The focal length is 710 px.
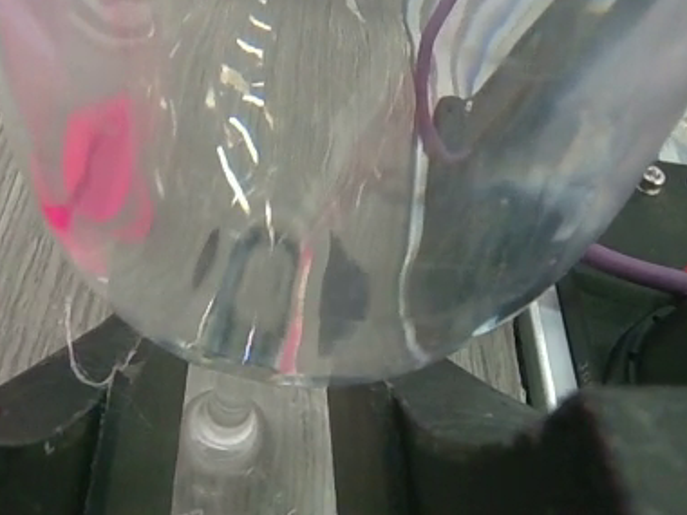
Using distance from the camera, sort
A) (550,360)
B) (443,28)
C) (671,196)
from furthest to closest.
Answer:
(671,196) → (550,360) → (443,28)

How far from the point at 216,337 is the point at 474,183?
0.04 m

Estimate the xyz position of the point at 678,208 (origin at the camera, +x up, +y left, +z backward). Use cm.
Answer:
(1.7, -11.4, -25.4)

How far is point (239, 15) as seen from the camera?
3.35 inches

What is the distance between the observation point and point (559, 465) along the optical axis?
42 millimetres

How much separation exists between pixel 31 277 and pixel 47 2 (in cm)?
12.2

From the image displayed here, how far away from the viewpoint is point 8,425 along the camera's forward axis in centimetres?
6.6

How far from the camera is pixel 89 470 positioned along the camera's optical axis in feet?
0.20

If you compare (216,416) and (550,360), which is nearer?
(216,416)

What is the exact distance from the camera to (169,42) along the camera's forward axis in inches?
3.33

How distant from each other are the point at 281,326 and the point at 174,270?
0.049ft

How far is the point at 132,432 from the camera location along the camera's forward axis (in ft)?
0.27

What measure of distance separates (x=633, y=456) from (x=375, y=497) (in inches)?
2.01

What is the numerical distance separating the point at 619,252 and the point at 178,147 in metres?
0.18

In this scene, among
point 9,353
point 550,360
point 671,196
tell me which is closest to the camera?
point 9,353

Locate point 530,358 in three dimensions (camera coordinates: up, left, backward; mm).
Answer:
(-28, -53, -211)

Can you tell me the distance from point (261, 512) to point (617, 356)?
0.350ft

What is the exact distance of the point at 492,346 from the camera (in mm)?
212

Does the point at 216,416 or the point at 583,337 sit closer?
the point at 216,416

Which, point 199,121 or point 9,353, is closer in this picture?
point 199,121

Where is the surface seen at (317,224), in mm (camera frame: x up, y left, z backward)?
(4, 3, -86)

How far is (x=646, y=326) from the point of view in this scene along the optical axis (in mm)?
209

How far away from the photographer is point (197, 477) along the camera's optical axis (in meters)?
0.17
